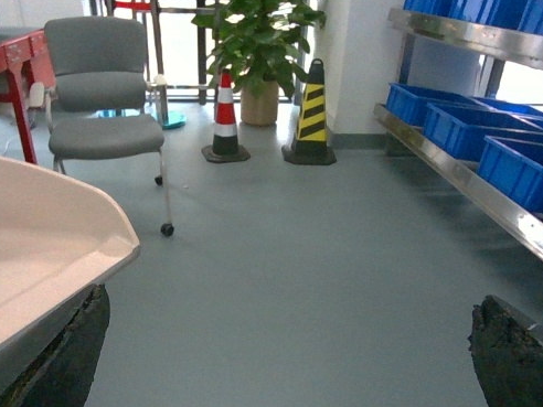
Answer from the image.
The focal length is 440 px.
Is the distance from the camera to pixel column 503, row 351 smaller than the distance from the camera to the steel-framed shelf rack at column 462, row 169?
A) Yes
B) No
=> A
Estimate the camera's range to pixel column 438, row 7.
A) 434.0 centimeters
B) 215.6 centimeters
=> B
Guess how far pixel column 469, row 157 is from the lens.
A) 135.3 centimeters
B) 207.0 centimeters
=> B
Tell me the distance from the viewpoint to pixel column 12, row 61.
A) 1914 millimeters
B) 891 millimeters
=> A
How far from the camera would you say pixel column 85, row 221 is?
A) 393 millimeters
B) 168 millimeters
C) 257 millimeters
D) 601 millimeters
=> C
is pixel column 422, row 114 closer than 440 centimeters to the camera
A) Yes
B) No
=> A
